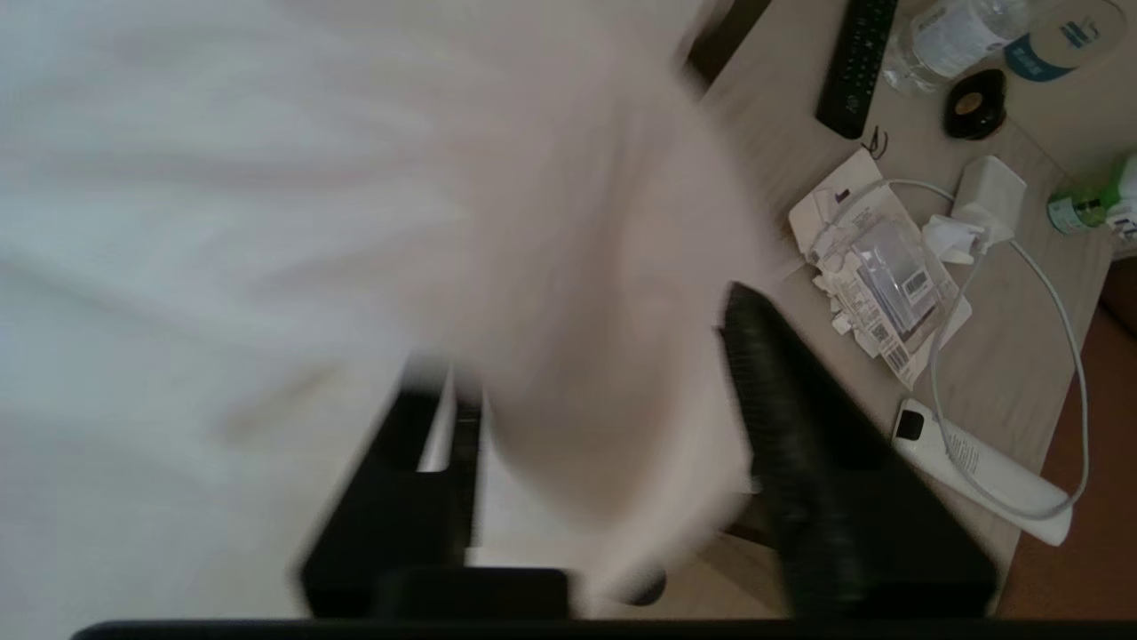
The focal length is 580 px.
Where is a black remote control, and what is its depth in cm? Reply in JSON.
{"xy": [857, 66], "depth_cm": 48.2}
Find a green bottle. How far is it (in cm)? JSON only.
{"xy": [1088, 206], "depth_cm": 54.9}
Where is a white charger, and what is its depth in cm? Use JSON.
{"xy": [989, 197], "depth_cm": 49.7}
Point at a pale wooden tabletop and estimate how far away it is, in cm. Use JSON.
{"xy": [1013, 373], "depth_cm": 51.6}
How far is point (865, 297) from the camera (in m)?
0.453
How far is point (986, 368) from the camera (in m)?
0.503
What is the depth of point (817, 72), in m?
0.481
